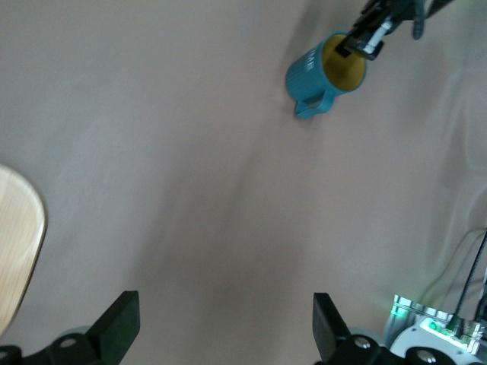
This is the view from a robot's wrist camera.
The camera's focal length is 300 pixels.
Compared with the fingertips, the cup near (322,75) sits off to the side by 0.110 meters right.
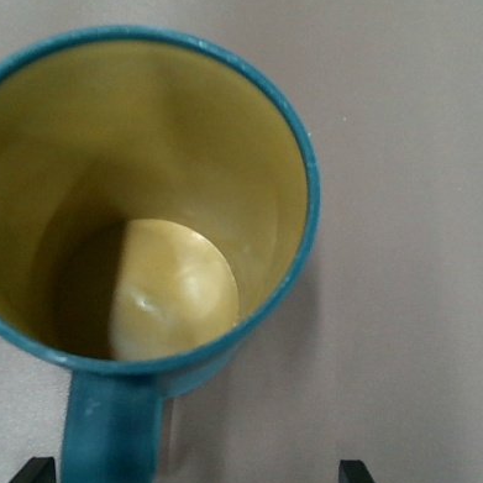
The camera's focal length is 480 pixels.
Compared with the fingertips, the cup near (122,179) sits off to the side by 0.026 meters left.
